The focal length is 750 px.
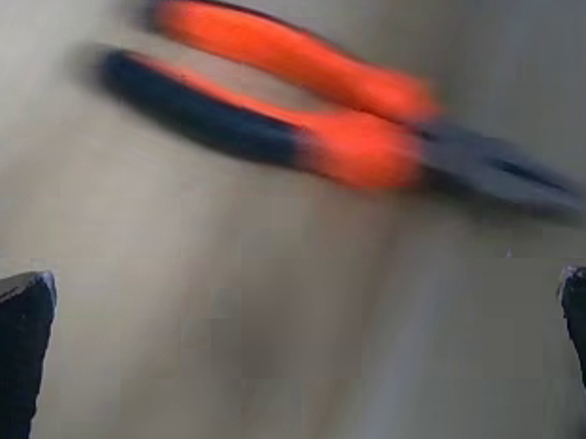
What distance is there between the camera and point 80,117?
235 millimetres

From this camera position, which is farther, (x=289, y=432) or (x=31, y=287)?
(x=289, y=432)

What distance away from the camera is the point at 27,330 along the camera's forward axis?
0.296ft

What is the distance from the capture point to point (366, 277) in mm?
210

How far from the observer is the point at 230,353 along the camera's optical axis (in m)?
0.19

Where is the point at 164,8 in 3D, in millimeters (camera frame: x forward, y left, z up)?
(251, 44, 72)

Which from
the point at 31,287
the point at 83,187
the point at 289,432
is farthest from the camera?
the point at 83,187

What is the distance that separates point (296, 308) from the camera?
0.20m

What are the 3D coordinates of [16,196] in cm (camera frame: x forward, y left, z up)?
(21.4, 8.2, 0.7)

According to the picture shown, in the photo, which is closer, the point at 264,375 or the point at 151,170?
the point at 264,375

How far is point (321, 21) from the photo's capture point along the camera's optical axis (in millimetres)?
271

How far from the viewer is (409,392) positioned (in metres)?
0.19

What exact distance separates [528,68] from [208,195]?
126 millimetres

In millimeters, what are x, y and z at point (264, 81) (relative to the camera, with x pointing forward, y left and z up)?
(249, 10, 46)

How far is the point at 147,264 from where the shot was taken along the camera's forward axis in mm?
206

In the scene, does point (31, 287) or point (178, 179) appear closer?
point (31, 287)

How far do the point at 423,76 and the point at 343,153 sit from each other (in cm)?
5.7

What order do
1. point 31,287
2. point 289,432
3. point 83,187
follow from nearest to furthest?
point 31,287 → point 289,432 → point 83,187

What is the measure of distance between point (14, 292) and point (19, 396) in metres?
0.01

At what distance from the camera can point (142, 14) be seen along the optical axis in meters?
0.27

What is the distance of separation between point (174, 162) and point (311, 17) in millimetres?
83

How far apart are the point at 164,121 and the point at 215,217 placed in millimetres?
41

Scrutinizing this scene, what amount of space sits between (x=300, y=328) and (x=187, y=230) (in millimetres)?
44
